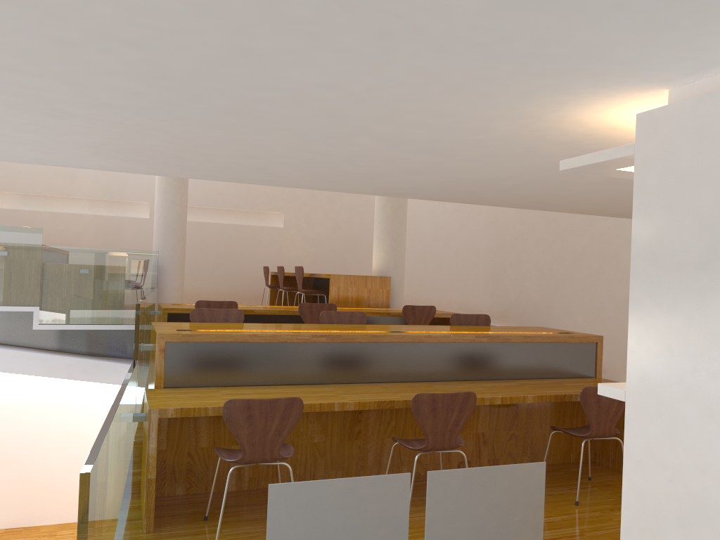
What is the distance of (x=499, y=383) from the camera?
420cm

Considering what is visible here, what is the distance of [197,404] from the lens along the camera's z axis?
3157 millimetres

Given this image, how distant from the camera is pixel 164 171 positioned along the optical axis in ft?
5.48

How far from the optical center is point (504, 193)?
1.82 meters

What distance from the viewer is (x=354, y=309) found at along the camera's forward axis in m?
6.81

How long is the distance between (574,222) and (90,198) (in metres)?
7.23

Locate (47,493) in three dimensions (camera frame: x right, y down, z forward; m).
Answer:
(-4.75, 3.41, 9.48)

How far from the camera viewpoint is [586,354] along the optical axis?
4.63m

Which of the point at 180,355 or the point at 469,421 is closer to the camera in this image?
the point at 180,355

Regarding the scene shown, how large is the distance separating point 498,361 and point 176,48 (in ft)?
12.8

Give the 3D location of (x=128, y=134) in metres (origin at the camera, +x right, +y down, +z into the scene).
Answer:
(-0.46, -0.27, 1.23)

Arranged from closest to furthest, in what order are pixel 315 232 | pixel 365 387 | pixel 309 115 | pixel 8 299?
pixel 309 115 < pixel 365 387 < pixel 8 299 < pixel 315 232

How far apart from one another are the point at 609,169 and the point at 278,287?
29.0 ft

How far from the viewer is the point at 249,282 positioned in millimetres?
10554

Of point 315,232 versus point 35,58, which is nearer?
point 35,58

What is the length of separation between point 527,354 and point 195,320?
7.82 feet

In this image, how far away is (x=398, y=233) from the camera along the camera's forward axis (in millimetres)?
7994

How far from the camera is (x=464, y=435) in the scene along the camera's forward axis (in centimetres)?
420

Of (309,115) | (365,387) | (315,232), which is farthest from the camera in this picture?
(315,232)

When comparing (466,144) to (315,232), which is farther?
(315,232)

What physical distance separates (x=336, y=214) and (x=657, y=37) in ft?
34.5

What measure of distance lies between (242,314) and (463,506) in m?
2.85

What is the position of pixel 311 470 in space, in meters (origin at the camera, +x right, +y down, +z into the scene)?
(-0.30, 1.23, 3.82)
